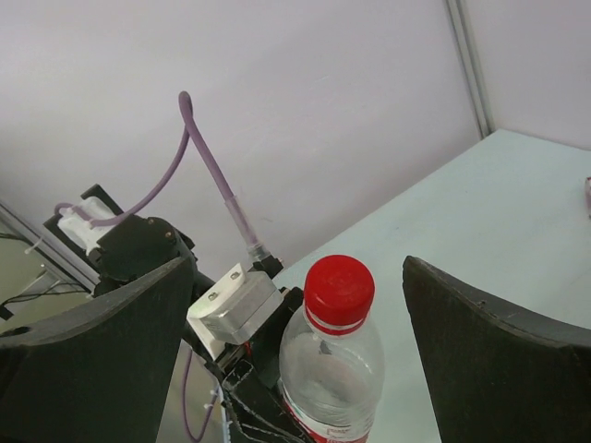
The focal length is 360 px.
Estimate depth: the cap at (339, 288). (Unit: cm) 16.1cm
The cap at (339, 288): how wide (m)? 0.031m
